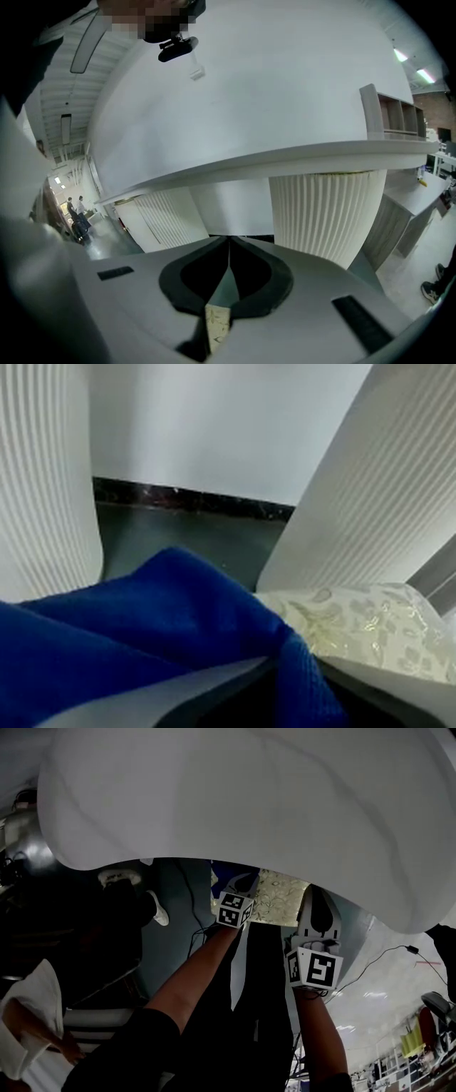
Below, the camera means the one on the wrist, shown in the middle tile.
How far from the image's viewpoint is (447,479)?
0.744ft

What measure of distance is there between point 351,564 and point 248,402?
48.7 cm

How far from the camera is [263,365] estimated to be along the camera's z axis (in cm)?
50.5

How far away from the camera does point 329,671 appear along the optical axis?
8.4 centimetres

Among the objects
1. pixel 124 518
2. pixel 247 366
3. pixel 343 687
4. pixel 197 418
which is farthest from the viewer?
pixel 124 518

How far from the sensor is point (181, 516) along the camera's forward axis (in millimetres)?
798

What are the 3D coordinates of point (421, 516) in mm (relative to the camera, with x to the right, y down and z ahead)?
(274, -43, 273)

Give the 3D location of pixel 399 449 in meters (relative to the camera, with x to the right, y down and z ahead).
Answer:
(0.215, -0.128, 0.245)

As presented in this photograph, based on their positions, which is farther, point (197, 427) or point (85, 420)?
point (197, 427)

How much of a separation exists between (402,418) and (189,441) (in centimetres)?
54.7

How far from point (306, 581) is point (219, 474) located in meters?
0.45

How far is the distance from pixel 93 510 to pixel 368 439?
0.53 m

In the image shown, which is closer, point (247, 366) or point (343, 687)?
point (343, 687)

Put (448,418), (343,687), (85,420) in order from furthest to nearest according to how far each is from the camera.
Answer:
(85,420)
(448,418)
(343,687)

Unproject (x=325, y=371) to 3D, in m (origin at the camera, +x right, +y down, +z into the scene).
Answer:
(0.232, -0.465, 0.510)

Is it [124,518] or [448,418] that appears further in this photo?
[124,518]

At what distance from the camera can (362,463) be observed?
0.962 ft

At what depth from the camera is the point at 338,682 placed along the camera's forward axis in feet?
0.25

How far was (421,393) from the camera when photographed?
197mm

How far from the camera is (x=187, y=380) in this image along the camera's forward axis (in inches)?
20.88

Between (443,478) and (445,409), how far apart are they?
0.09 meters

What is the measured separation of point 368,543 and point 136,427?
62.0cm

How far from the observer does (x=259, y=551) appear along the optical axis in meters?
0.78
